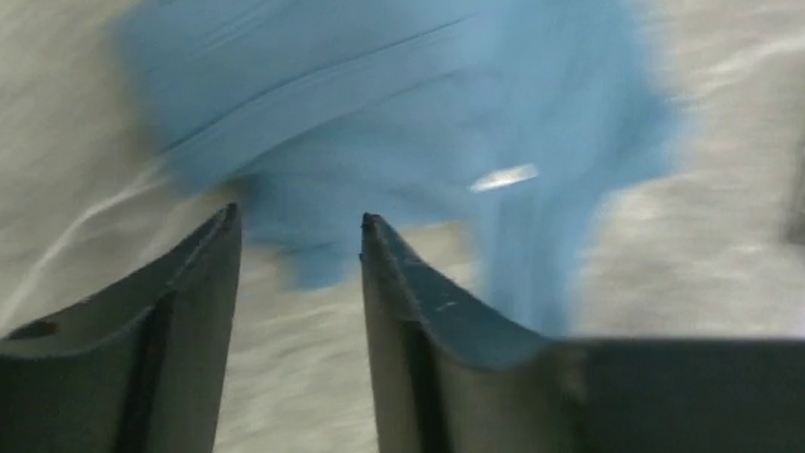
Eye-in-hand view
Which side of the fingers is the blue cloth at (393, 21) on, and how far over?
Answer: 32mm right.
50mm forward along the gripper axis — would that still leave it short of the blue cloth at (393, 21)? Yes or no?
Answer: Yes.
